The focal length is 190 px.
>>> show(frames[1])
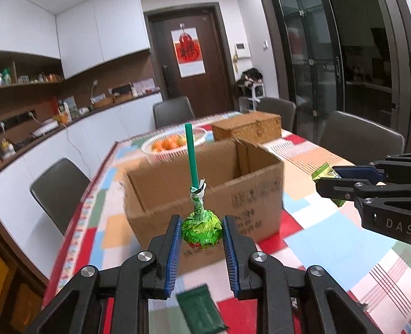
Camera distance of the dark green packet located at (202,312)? Around 8.4 inches.
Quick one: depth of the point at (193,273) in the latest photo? Around 11.3 inches.
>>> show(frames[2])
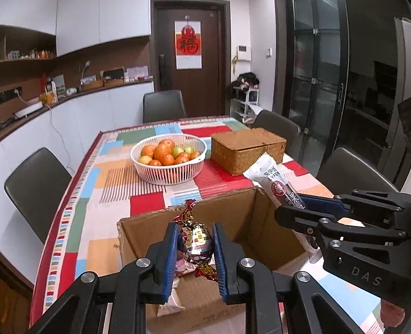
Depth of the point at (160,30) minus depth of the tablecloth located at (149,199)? Around 51.5 inches.
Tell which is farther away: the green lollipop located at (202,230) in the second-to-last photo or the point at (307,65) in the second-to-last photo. The point at (307,65) in the second-to-last photo.
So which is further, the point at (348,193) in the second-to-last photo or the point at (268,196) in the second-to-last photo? The point at (268,196) in the second-to-last photo.
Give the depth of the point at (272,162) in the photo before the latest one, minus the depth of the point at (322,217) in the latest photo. 7.3 inches.
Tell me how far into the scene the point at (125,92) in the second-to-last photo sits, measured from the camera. Around 78.2 inches.
